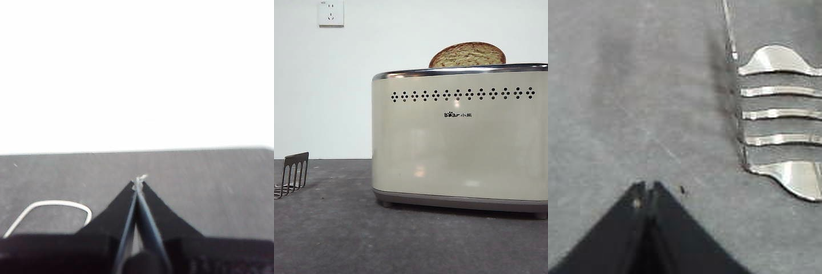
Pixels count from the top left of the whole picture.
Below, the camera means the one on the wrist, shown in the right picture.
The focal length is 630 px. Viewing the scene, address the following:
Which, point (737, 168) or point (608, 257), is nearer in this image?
point (608, 257)

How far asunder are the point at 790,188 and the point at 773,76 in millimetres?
85

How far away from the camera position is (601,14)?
39.0 centimetres

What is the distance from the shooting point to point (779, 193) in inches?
11.20

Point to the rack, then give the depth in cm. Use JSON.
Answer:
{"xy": [818, 89], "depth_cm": 33.8}

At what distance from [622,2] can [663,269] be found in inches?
12.76

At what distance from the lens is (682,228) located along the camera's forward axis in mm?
108

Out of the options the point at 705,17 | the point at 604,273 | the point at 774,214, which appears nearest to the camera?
the point at 604,273

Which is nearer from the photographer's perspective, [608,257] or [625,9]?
[608,257]

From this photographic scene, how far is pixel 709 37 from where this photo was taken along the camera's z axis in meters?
0.376

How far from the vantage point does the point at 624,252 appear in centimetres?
10.0

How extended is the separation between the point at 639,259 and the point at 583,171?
0.589ft

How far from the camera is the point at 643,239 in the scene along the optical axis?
4.38 inches

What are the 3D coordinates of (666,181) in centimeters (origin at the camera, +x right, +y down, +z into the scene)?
(-0.8, 1.9, 28.5)

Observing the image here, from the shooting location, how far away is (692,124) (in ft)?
1.034

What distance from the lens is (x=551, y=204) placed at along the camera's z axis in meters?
0.271

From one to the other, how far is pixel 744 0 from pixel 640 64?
10.1 centimetres

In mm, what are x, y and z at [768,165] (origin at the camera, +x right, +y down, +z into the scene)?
(38, 13, 294)
